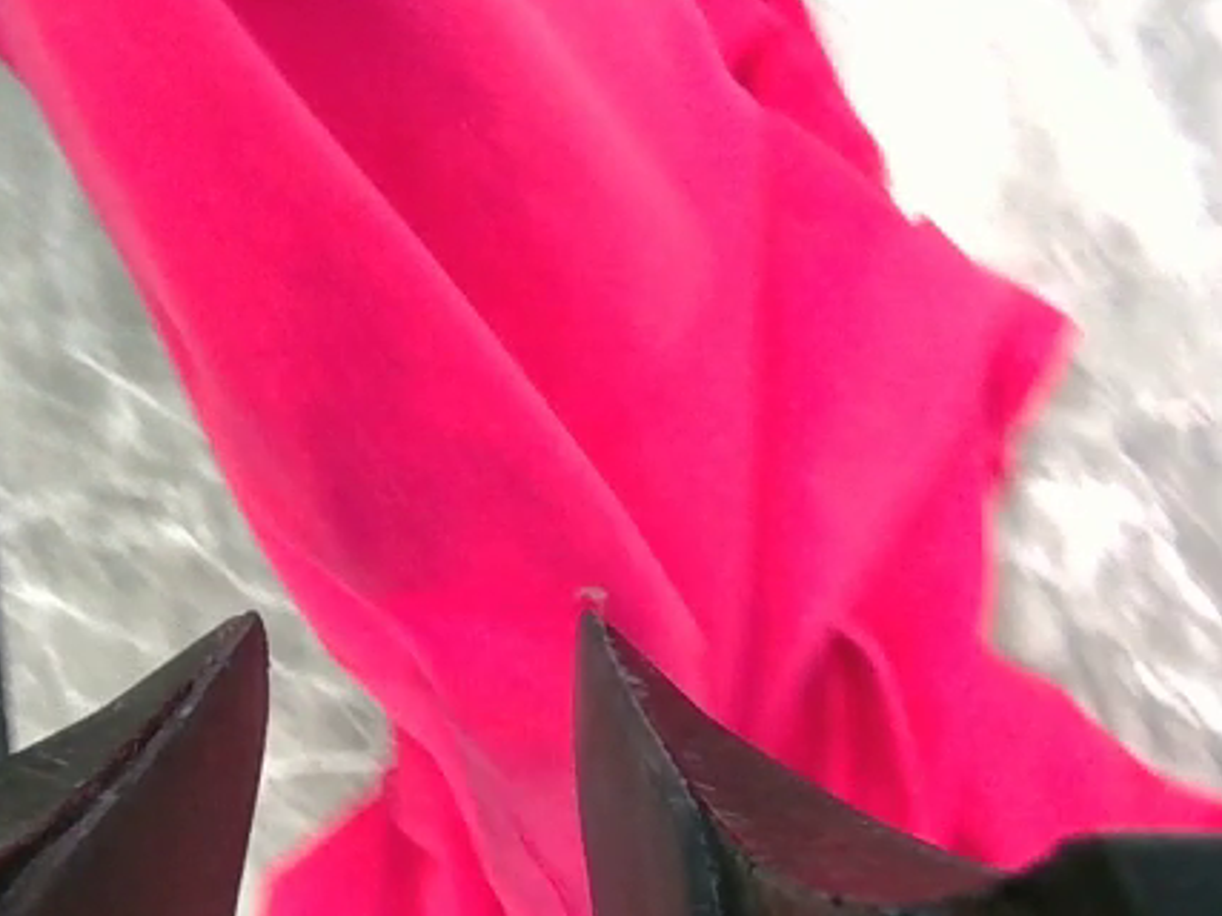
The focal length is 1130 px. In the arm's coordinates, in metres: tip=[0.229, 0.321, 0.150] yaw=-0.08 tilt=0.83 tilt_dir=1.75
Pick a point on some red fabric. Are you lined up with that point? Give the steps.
Red fabric: at (550, 304)
Where the gripper would land if it went straight down: (418, 643)
Gap right in the image ~ 0.013 m
Gap up in the image ~ 0.046 m
Image right, in the arm's axes = (cos(yaw), sin(yaw)) = (cos(-0.08), sin(-0.08)) = (0.997, -0.080)
Image up, in the arm's axes = (-sin(yaw), cos(yaw)) = (0.080, 0.997)
Move = gap right * image right + gap up * image up = 0.013 * (0.997, -0.080) + 0.046 * (0.080, 0.997) = (0.017, 0.045) m
Goal = tip + move = (0.229, 0.321) + (0.017, 0.045) = (0.246, 0.366) m
Length of the move = sqrt(0.017**2 + 0.045**2) = 0.048 m
Lined up (within 0.02 m)? 0.048 >= 0.02, so no
